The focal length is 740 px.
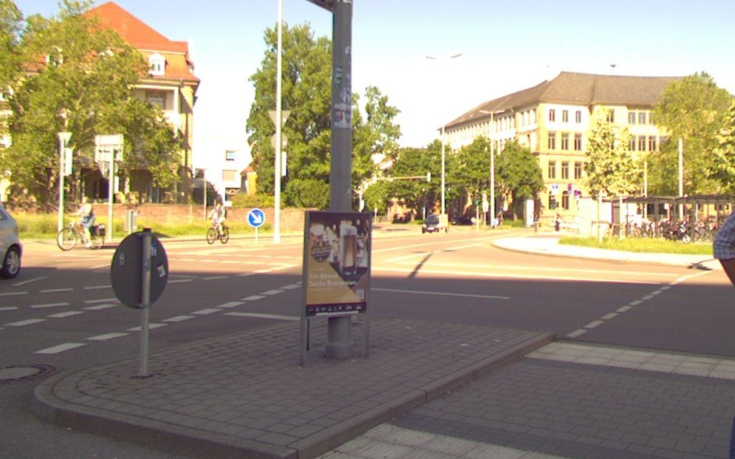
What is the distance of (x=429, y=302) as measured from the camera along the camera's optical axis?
1114 centimetres

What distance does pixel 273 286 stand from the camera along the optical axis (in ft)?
44.8

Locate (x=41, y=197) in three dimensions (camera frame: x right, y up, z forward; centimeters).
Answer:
(-3198, 312, 7582)

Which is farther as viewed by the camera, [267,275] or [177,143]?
[177,143]

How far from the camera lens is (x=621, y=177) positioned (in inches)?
1485

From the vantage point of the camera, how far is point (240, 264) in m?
18.9

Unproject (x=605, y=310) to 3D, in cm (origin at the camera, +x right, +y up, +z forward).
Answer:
(328, -108, 1007)

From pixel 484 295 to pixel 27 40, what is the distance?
6232 cm

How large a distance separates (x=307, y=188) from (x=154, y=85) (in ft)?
62.7

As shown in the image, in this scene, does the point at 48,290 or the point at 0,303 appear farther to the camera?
the point at 48,290

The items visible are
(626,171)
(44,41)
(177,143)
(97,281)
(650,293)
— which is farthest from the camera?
(177,143)

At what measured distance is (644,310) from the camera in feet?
33.0

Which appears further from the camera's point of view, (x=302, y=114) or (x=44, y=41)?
(x=302, y=114)

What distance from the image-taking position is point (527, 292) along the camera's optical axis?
12233mm

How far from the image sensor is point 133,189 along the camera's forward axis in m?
77.9

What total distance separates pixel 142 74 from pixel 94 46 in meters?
4.76

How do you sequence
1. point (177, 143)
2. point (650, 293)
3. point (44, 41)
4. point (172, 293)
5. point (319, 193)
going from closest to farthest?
point (650, 293) < point (172, 293) < point (44, 41) < point (177, 143) < point (319, 193)

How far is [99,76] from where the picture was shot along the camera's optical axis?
203ft

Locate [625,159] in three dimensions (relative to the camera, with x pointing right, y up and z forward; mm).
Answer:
(11347, 2973, 31704)

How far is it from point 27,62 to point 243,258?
48.0 metres

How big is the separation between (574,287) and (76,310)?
318 inches

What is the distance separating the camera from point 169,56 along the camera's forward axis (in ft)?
260

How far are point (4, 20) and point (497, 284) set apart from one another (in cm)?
6106
